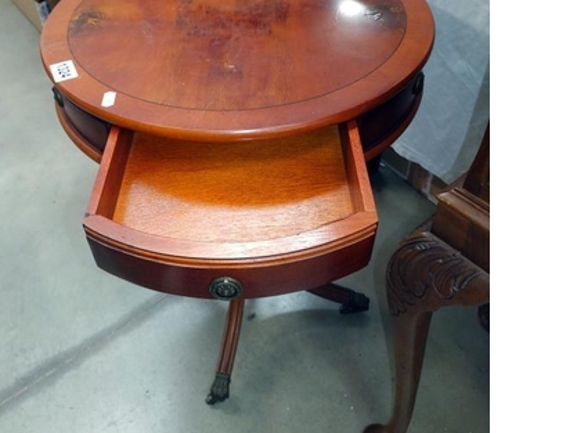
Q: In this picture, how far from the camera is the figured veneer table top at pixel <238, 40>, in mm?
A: 947 millimeters
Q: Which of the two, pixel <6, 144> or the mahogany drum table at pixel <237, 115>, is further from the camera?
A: pixel <6, 144>
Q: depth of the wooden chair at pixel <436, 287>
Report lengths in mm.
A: 801 millimeters
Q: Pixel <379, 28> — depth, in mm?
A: 941 millimeters
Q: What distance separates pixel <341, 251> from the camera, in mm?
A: 761 millimeters
